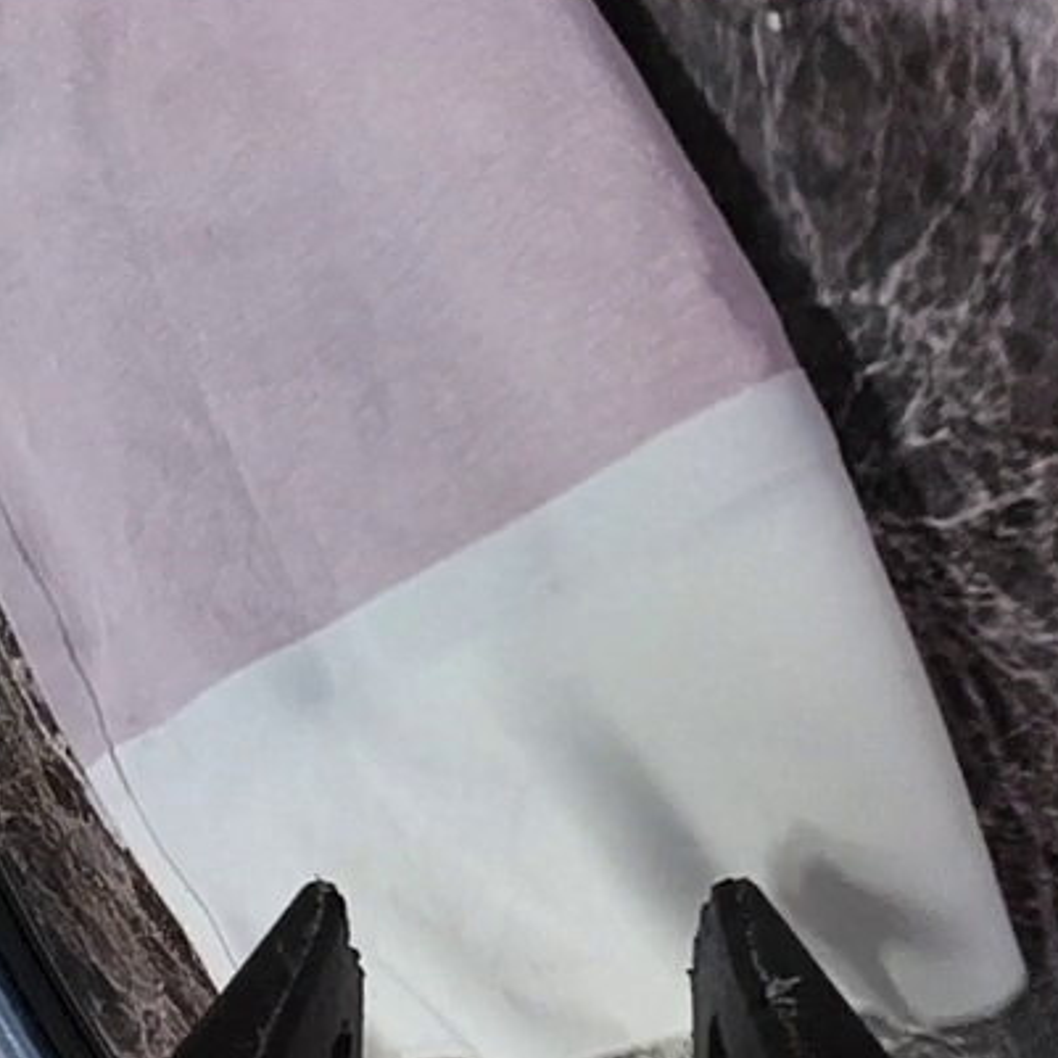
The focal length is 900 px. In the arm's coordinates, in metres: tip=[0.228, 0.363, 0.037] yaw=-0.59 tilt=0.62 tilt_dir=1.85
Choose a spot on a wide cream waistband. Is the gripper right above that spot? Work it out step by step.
Wide cream waistband: pixel (573, 721)
Where the gripper would land: (597, 897)
Gap right in the image ≈ -0.002 m
Gap up in the image ≈ 0.025 m
Image right, in the arm's axes = (cos(yaw), sin(yaw)) = (cos(-0.59), sin(-0.59)) = (0.831, -0.556)
Image up, in the arm's axes = (-sin(yaw), cos(yaw)) = (0.556, 0.831)
Move = gap right · image right + gap up · image up = -0.002 · (0.831, -0.556) + 0.025 · (0.556, 0.831) = (0.012, 0.022) m
New position = tip + move = (0.228, 0.363) + (0.012, 0.022) = (0.240, 0.385) m
Length of the move = √(0.012² + 0.022²) = 0.025 m
Lined up (within 0.02 m)? 0.025 ≥ 0.02, so no
